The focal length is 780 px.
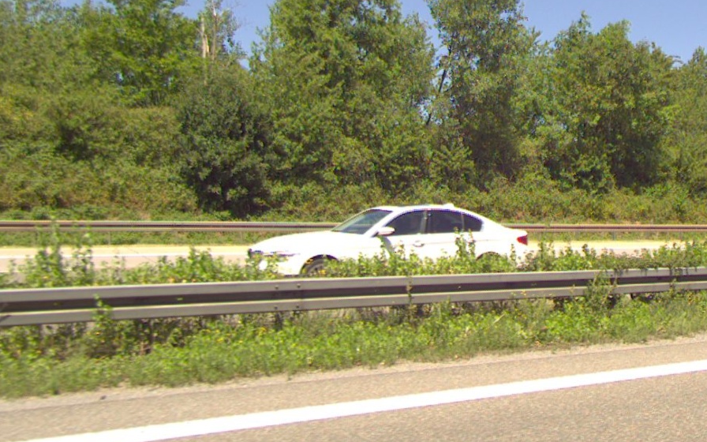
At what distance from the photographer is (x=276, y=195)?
3110 centimetres

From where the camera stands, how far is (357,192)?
107ft

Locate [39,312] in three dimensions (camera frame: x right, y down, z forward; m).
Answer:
(-2.63, 0.74, 7.12)

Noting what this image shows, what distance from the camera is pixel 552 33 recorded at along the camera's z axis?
44804 millimetres

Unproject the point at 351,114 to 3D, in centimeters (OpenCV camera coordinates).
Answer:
(-2, -441, 3347)

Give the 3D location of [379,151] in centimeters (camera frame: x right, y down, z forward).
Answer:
(120, -290, 3346)

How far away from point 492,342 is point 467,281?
1.09 metres

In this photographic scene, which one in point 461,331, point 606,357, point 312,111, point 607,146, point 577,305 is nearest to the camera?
point 606,357

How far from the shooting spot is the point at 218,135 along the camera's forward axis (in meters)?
30.0

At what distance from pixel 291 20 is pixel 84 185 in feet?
36.3

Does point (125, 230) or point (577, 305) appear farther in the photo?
point (125, 230)

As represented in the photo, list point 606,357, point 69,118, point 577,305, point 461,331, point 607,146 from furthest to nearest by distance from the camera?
1. point 607,146
2. point 69,118
3. point 577,305
4. point 461,331
5. point 606,357

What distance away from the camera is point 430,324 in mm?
7968

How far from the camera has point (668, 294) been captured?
9479 millimetres

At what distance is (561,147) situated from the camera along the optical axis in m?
38.7

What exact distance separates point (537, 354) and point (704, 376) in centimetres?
157

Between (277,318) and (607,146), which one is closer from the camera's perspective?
(277,318)

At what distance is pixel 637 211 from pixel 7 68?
28.9m

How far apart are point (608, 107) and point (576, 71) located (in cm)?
381

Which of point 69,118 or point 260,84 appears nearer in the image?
point 69,118

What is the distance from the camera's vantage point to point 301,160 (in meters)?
32.5

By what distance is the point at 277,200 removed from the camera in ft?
102

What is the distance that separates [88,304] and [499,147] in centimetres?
3211
